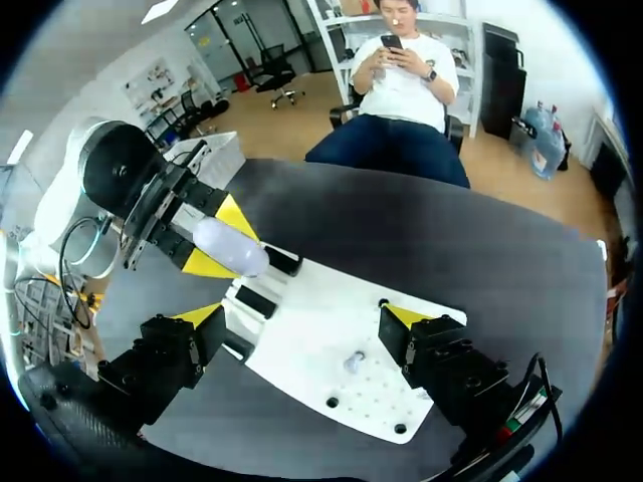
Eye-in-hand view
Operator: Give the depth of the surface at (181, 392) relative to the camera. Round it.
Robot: 22 cm.
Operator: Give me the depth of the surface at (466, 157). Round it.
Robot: 116 cm.
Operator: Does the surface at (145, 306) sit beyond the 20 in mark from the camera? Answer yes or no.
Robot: No.
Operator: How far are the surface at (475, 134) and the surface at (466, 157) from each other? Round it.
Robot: 41 cm.
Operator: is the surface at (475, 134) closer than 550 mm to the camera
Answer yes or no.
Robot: No.
